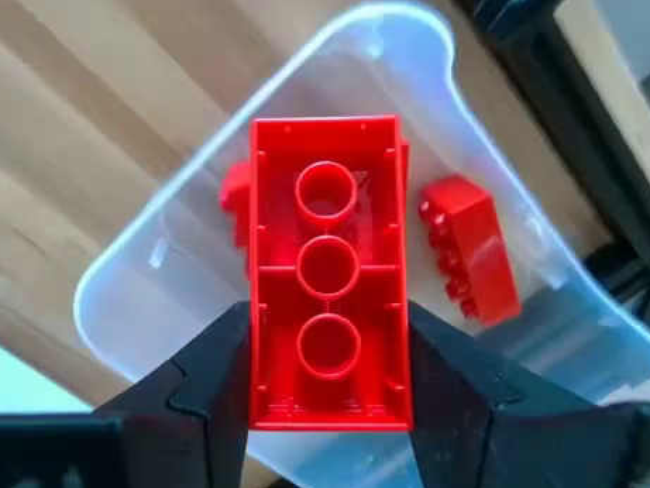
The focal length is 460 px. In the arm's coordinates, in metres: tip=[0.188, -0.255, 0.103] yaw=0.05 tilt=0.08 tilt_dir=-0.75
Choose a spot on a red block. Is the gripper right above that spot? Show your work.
Red block: pixel (326, 271)
Spot straight below the gripper: (325, 321)
Gap right in the image ≈ -0.001 m
Gap up in the image ≈ 0.015 m
Image right, in the arm's axes = (cos(yaw), sin(yaw)) = (cos(0.05), sin(0.05)) = (0.999, 0.050)
Image up, in the arm's axes = (-sin(yaw), cos(yaw)) = (-0.050, 0.999)
Move = gap right * image right + gap up * image up = -0.001 * (0.999, 0.050) + 0.015 * (-0.050, 0.999) = (-0.002, 0.015) m
Goal = tip + move = (0.188, -0.255) + (-0.002, 0.015) = (0.186, -0.240) m
Distance to move = sqrt((-0.002)^2 + 0.015^2) = 0.015 m
Lined up (within 0.02 m)? 0.015 < 0.02, so yes
